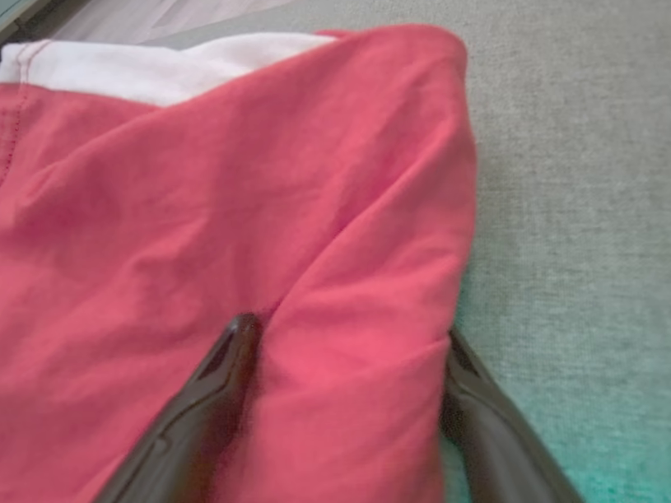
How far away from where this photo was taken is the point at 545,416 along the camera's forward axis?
80 millimetres

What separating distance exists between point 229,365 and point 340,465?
0.032m

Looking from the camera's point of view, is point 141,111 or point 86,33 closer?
point 141,111

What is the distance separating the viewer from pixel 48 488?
8.5 centimetres

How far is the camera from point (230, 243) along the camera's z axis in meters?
0.102

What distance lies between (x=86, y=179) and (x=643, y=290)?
5.32 inches

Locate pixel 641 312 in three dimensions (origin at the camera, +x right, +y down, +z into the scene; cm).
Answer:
(6.7, 1.3, 8.6)

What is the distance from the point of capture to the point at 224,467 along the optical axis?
7.9cm

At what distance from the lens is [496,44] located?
0.162 m

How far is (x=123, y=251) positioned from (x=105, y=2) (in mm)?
2428

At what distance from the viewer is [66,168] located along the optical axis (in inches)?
4.09

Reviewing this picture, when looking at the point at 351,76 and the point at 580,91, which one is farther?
the point at 580,91

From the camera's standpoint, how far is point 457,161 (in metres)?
0.094

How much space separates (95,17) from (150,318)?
2.304m

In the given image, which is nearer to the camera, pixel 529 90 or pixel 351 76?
pixel 351 76

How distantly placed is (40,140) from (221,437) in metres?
0.110

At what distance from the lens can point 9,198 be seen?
118 millimetres

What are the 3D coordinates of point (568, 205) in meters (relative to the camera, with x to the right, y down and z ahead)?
(0.061, -0.012, 0.107)

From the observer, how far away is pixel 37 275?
0.349 feet

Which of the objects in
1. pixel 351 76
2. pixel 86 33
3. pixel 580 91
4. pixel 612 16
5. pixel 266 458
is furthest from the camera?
pixel 86 33

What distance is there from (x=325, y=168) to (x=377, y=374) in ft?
0.165

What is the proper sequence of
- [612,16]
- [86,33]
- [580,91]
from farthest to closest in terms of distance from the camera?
1. [86,33]
2. [612,16]
3. [580,91]

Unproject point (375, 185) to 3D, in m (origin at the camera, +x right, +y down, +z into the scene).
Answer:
(0.009, -0.015, 0.096)
